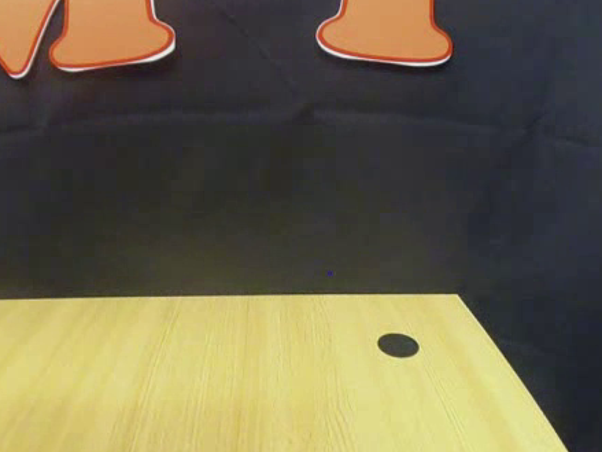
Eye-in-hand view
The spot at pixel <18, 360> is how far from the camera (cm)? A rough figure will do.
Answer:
about 46 cm
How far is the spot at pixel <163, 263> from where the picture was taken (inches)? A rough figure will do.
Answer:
about 24 in
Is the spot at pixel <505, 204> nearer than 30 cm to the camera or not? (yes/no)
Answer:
no
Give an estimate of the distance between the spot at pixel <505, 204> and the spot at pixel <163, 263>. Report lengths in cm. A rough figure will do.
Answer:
about 49 cm
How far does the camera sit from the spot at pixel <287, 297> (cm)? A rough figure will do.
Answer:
about 63 cm
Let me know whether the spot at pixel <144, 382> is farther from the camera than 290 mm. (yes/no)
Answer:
yes
